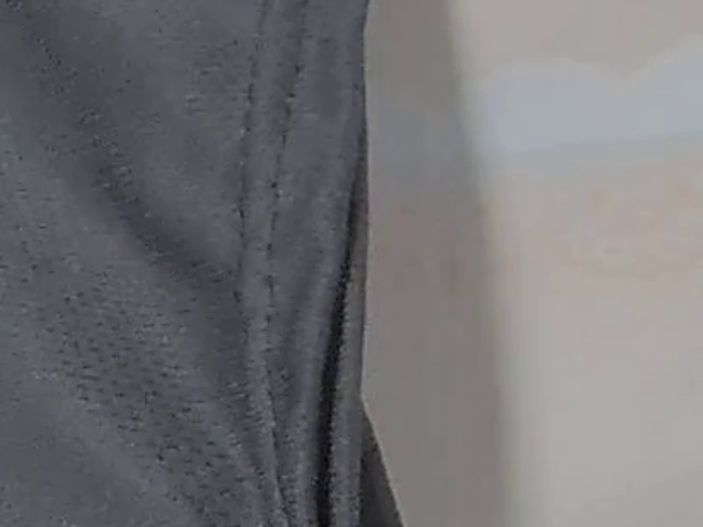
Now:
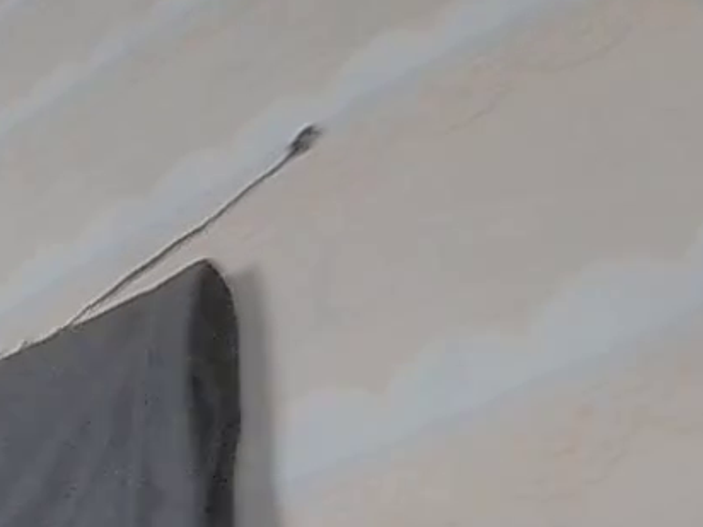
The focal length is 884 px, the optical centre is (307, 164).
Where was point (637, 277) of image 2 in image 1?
out of view
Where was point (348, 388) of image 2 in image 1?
out of view
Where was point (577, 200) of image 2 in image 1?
out of view
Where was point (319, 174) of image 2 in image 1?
out of view
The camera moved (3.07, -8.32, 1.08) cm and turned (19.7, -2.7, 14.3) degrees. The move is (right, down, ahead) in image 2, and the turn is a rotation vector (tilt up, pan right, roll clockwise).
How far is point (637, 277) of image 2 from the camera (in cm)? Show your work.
Match in image 1: out of view, so can't triangulate
Depth ≈ 14.1 cm
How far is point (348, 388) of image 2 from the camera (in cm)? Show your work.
Match in image 1: out of view, so can't triangulate
Depth ≈ 16.4 cm
